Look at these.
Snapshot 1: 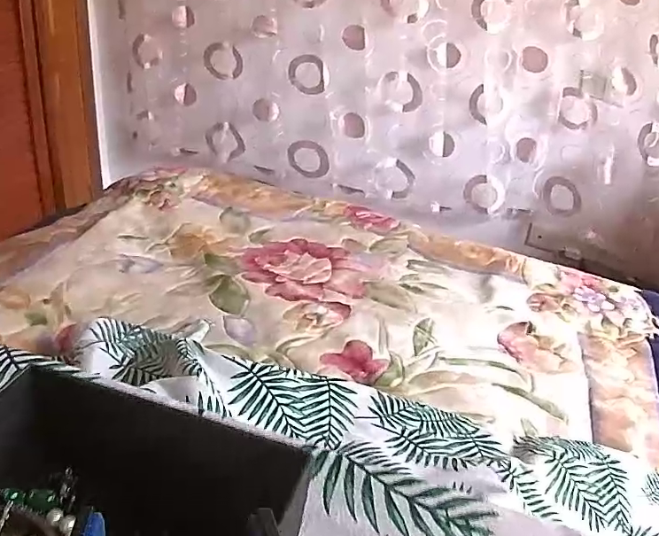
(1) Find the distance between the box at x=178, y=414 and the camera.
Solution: 18.7 centimeters
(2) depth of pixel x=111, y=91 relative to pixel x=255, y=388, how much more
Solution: 144.5 centimeters
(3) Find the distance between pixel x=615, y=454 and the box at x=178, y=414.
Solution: 69.3 centimeters
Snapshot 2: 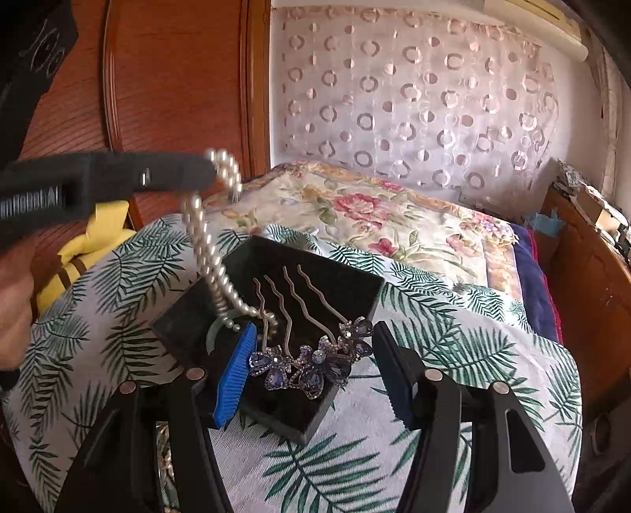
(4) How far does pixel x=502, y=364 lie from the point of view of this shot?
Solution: 17.0 centimeters
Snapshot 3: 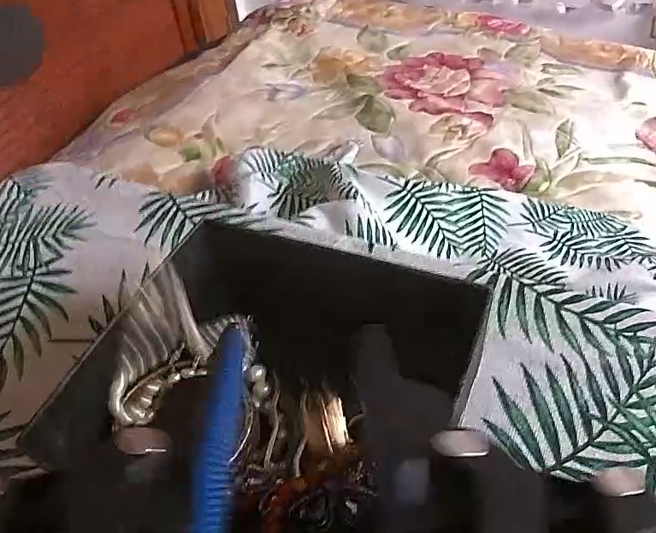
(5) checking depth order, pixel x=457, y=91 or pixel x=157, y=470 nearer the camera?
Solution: pixel x=157, y=470
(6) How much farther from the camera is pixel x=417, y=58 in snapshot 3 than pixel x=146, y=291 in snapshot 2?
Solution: 82.7 centimeters
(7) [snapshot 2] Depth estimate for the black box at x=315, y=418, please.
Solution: 10.9 centimeters
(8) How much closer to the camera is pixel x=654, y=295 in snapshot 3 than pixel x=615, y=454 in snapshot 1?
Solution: 16.6 centimeters
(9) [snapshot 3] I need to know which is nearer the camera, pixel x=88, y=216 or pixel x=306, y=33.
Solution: pixel x=88, y=216
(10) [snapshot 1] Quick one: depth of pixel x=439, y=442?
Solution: 65.2 centimeters
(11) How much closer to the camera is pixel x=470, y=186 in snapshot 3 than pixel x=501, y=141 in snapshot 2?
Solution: 51.8 centimeters
